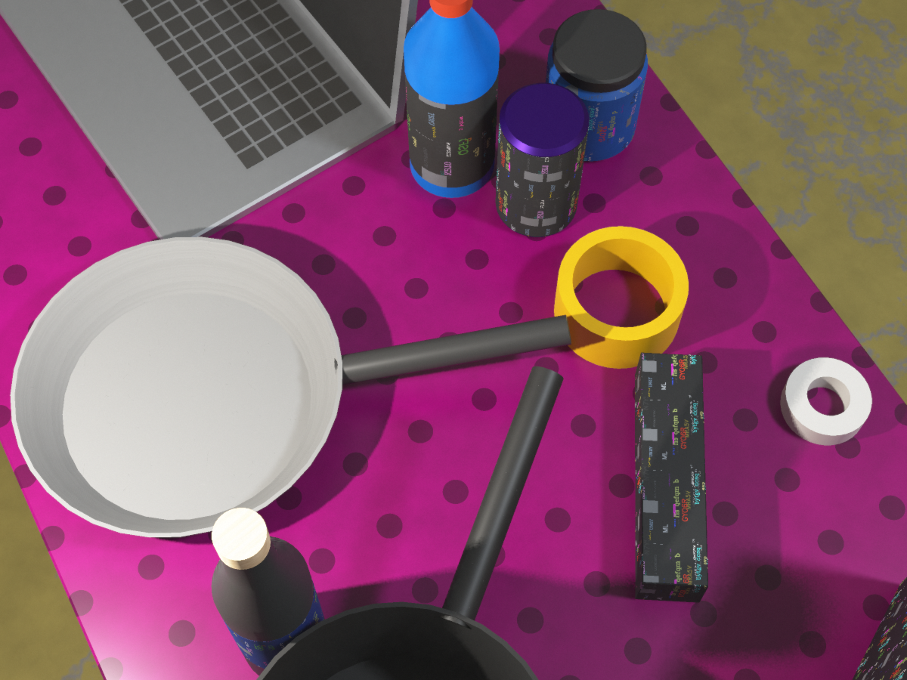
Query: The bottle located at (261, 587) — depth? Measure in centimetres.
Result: 80.0 centimetres
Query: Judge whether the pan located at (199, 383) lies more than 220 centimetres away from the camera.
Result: no
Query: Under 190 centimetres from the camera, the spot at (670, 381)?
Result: yes
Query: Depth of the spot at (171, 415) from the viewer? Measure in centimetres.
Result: 103.9 centimetres
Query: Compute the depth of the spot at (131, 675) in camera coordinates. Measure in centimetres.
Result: 95.6 centimetres
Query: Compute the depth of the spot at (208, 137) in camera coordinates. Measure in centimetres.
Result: 114.1 centimetres
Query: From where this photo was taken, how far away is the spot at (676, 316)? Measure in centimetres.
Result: 102.5 centimetres
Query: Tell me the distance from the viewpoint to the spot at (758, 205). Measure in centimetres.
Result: 207.0 centimetres
